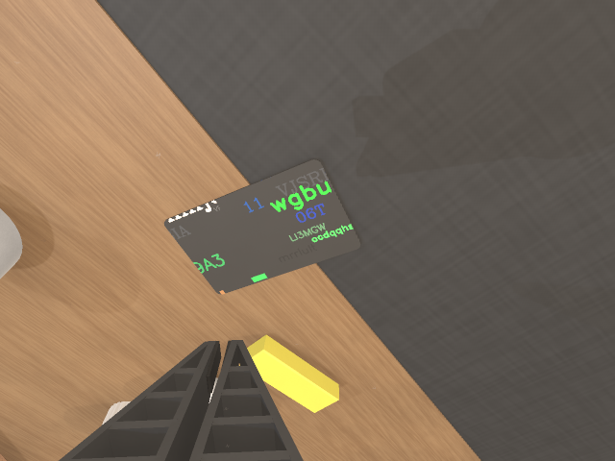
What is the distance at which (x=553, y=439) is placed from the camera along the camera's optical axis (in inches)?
12.05

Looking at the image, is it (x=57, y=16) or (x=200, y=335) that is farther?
(x=200, y=335)

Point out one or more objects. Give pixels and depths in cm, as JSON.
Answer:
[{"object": "block", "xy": [293, 375], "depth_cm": 25.8}, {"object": "card", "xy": [265, 229], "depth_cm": 21.3}]

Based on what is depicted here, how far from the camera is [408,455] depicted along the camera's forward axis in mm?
326

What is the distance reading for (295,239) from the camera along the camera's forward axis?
0.709 feet

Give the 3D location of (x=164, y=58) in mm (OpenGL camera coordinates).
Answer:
(-57, 69, -171)

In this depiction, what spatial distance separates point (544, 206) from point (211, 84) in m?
0.16

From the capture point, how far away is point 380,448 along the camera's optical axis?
322 mm

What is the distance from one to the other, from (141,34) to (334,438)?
0.947 ft

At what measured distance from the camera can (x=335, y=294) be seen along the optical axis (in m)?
0.24

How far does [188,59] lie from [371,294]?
14.8 cm

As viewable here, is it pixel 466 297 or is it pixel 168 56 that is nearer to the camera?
pixel 168 56

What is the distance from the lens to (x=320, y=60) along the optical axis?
0.17m

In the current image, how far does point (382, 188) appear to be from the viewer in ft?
0.65

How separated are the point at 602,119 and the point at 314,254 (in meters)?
0.14

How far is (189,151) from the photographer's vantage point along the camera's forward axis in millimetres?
193

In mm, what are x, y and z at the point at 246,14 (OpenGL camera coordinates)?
(-23, 81, -161)
